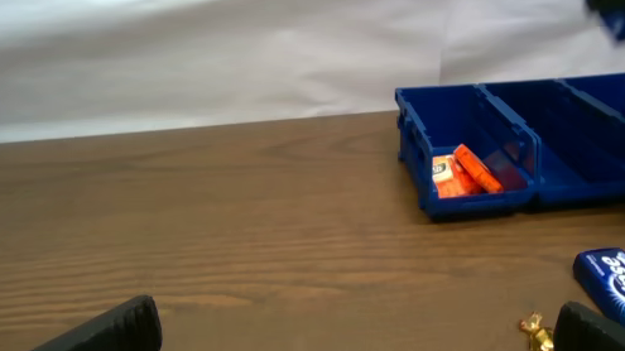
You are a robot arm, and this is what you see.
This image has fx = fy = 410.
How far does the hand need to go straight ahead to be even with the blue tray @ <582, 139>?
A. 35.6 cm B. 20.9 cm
A.
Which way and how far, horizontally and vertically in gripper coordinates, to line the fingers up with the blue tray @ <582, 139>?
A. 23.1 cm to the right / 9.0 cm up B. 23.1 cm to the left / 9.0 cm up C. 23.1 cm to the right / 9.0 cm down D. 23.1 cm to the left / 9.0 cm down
C.
